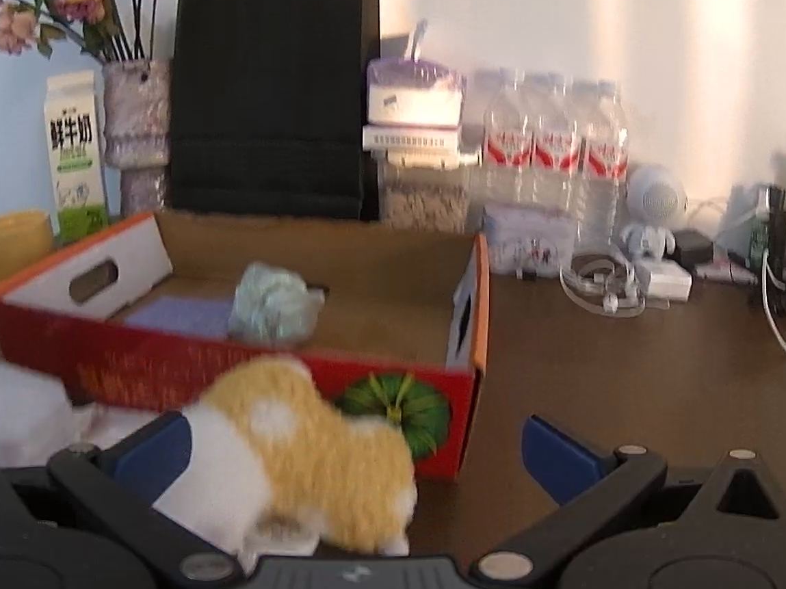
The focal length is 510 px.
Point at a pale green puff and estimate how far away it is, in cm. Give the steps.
Position in the image: (271, 300)
Edge pixels: (233, 297), (317, 318)
Apparent size = sqrt((317 - 233)^2 + (318 - 297)^2) = 87 px
Physical size: about 6.3 cm
Distance from the camera = focal length * physical size / apparent size = 510 * 6.3 / 87 = 36.9 cm
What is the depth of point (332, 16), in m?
0.508
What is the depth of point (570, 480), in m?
0.100
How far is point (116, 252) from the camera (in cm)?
43.9
